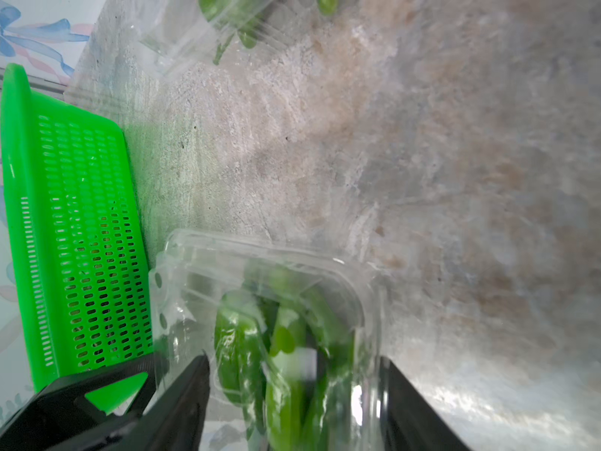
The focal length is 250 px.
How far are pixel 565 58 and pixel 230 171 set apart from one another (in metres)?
0.192

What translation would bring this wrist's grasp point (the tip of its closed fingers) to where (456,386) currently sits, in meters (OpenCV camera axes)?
(0.074, 0.020, 0.025)

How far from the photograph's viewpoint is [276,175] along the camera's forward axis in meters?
0.177

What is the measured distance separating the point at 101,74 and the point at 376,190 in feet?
1.447

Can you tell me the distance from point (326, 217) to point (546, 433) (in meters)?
0.127

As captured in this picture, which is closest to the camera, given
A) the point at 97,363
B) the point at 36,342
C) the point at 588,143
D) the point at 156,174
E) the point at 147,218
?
the point at 588,143

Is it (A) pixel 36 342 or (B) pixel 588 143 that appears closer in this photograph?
(B) pixel 588 143

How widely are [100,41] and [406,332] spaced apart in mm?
506

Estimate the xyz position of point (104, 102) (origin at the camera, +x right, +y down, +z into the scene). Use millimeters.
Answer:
(-286, -167, 363)

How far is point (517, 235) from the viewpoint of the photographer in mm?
103

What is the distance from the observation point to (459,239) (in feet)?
0.375

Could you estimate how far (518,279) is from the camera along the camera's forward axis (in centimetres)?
10.3

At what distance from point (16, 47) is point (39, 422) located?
57.1 centimetres

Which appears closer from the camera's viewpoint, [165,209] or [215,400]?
[215,400]

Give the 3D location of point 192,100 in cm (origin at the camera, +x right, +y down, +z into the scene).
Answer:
(-9.9, -10.7, 23.0)

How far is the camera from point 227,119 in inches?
8.01

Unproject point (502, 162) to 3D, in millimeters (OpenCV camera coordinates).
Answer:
(82, -24, 103)

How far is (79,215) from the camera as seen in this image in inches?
10.12

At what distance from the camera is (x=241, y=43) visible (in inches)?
7.37

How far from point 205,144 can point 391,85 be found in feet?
0.536

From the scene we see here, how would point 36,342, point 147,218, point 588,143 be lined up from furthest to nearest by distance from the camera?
point 36,342 → point 147,218 → point 588,143

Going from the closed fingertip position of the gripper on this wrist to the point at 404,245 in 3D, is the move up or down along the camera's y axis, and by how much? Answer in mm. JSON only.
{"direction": "up", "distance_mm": 41}

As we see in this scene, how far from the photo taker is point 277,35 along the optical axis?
6.57 inches

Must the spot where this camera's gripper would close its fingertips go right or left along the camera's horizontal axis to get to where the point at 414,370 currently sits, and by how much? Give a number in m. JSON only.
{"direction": "right", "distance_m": 0.060}

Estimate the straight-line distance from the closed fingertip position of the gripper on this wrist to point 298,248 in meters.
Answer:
0.084

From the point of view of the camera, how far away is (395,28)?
0.405 ft
